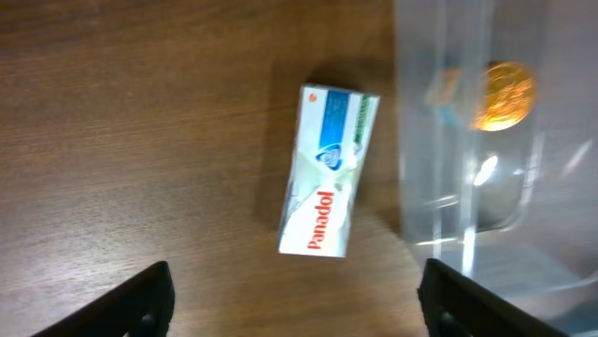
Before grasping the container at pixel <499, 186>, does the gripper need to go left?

no

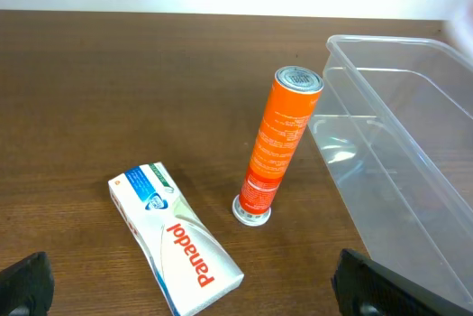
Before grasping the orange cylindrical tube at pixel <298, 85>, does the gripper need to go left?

no

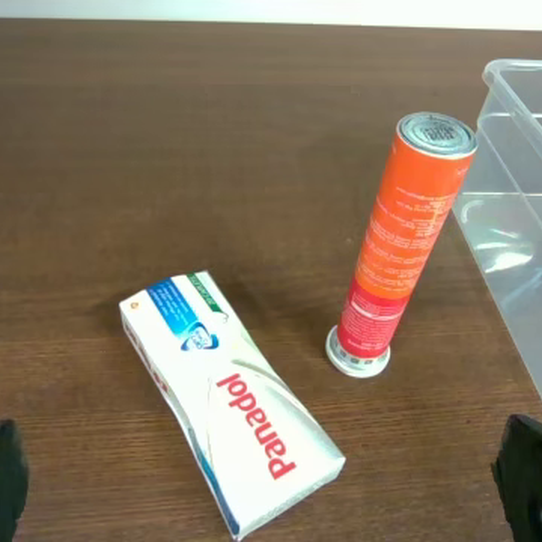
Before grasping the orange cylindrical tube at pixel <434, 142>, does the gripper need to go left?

no

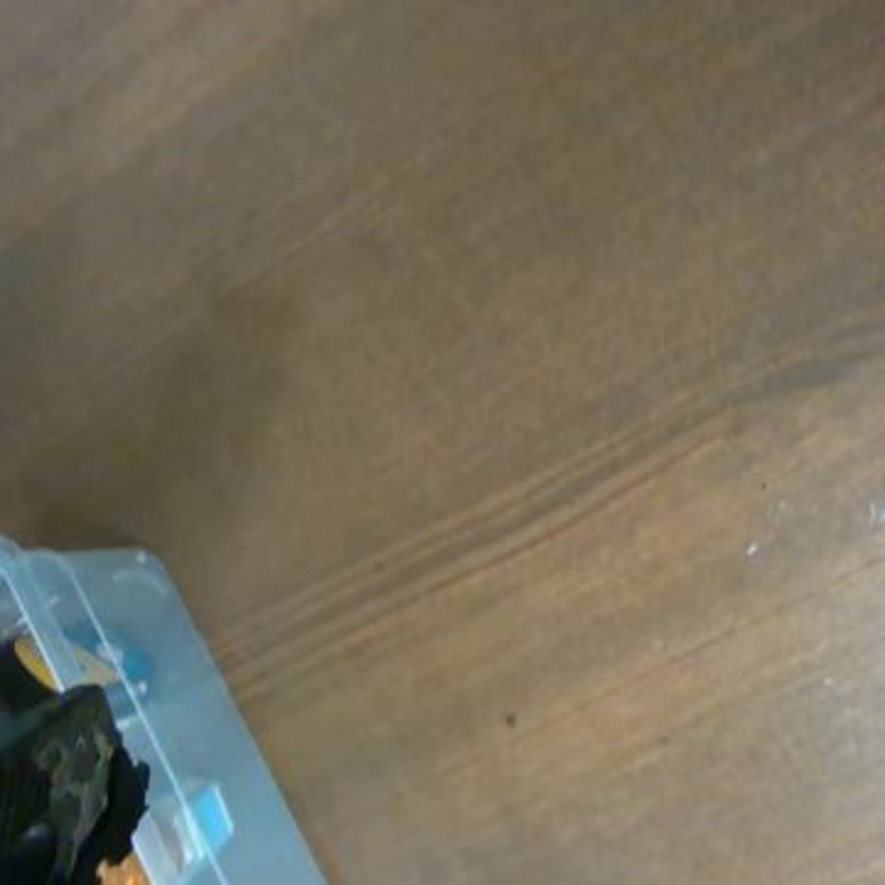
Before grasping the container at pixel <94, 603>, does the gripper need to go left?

yes

